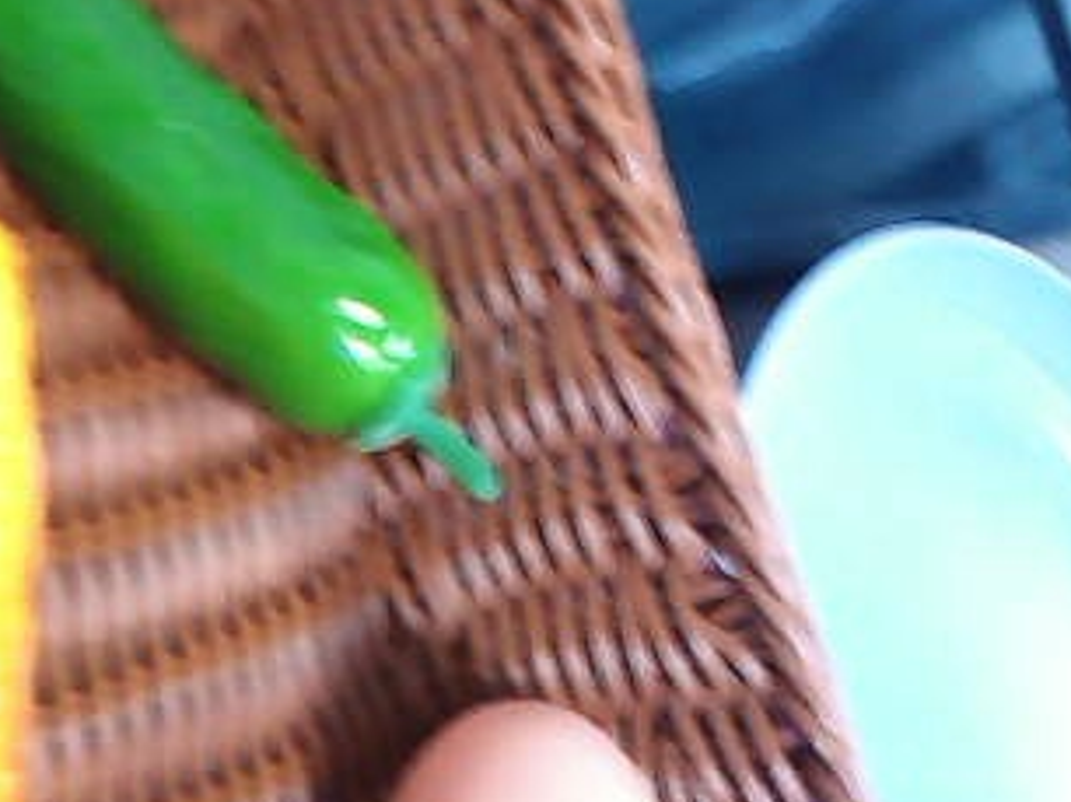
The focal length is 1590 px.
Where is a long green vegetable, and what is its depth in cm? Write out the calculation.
Location: (155, 159)
Endpoints: (19, 166), (167, 33)
Span in the image = sqrt((167 - 19)^2 + (166 - 33)^2) = 199 px
Physical span ≈ 2.9 cm
Depth = focal length * physical span / span in the image = 1590 * 2.9 / 199 = 23.2 cm
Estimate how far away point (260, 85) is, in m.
0.270
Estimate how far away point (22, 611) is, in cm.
18.0
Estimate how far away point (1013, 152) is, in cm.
42.5
